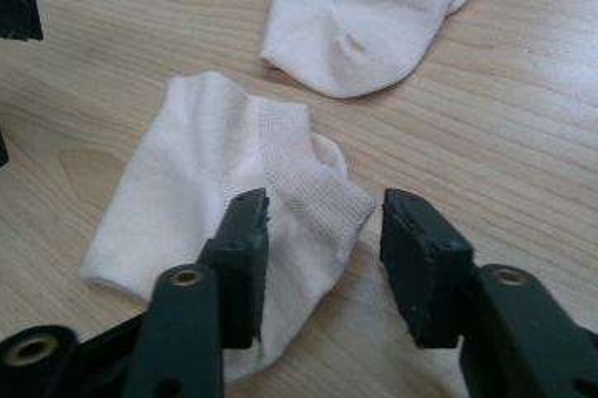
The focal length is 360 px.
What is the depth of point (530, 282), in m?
0.065
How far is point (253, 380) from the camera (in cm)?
9.3
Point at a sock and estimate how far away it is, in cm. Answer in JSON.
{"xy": [348, 45], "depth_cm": 14.7}
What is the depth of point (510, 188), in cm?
11.8
